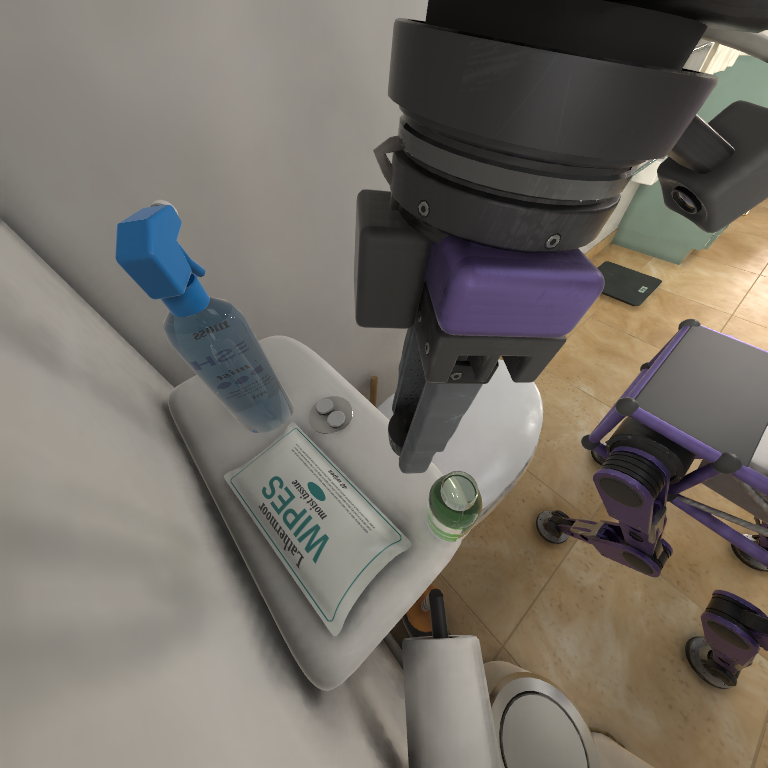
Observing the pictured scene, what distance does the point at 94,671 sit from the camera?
9.9cm

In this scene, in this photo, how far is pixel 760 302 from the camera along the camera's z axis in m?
1.49

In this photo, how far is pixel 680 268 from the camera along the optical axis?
1701mm

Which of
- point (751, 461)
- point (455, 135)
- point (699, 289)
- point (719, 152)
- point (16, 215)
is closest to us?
point (455, 135)

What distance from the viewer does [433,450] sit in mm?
160

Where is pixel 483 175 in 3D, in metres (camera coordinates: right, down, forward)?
(0.021, -0.045, 0.064)

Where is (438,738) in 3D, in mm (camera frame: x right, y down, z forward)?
(46, 302, 257)

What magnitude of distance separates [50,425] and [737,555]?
1458mm

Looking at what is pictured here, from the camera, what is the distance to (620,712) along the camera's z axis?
70.0 centimetres

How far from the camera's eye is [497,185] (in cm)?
6.5

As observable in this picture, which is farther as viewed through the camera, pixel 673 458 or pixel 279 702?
pixel 673 458

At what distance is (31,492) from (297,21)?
0.56 metres

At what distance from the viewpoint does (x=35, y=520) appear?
117mm

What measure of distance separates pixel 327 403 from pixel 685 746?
1.11 m

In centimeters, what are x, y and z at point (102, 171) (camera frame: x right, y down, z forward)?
(-31.7, -24.0, 34.0)

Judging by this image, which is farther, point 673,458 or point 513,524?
point 513,524

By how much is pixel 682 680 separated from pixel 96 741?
119.2cm

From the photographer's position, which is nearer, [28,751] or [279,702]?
[28,751]

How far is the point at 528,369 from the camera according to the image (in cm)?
9.6

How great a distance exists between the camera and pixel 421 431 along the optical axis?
0.469 ft

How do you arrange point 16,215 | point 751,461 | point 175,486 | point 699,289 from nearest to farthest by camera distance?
point 175,486, point 16,215, point 751,461, point 699,289

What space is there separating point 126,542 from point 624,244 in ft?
8.30

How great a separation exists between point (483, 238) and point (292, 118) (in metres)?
0.52
